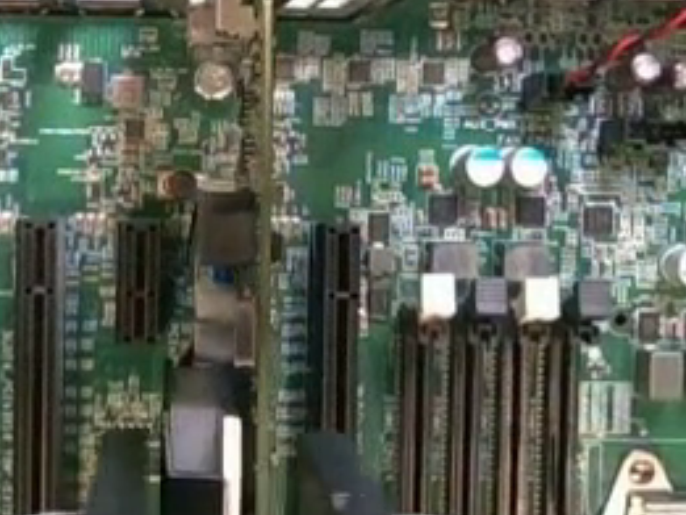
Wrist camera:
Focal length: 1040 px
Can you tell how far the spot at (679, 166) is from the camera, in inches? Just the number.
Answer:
9.3
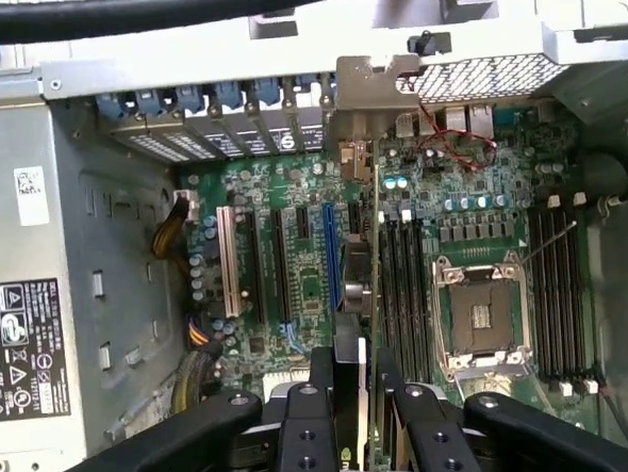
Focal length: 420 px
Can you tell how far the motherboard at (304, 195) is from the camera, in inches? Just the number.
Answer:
13.3
